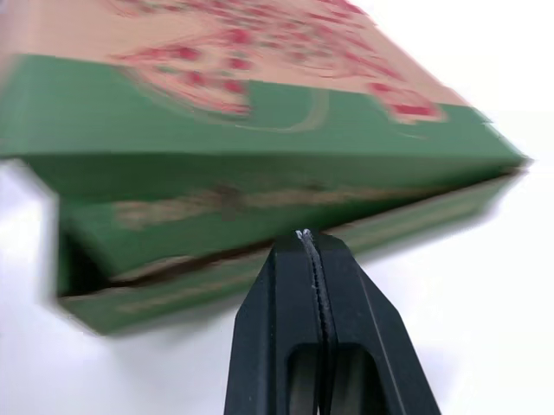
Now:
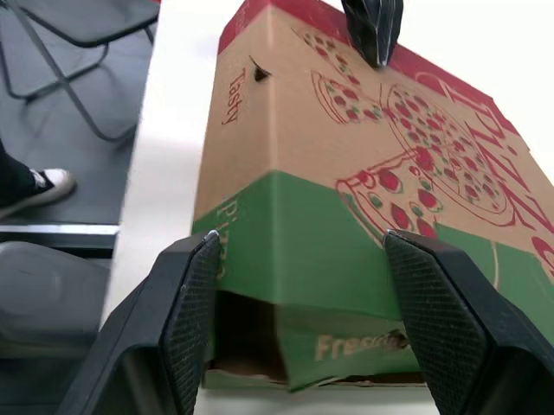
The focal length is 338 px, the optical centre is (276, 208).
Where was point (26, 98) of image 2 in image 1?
out of view
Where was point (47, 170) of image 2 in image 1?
out of view
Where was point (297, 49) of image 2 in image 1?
out of view
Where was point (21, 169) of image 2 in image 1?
out of view
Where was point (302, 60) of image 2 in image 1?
out of view
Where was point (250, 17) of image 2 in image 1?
out of view
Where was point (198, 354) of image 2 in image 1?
on the gripper
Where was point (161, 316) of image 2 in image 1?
on the gripper
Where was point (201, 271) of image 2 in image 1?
on the gripper
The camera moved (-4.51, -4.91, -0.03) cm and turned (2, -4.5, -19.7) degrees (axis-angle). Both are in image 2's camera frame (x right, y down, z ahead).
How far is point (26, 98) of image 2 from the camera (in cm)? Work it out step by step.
Match in image 1: out of view, so can't triangulate
Depth by eye ≈ 114.0 cm
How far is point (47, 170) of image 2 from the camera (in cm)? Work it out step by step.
Match in image 1: out of view, so can't triangulate
Depth by eye ≈ 94.7 cm
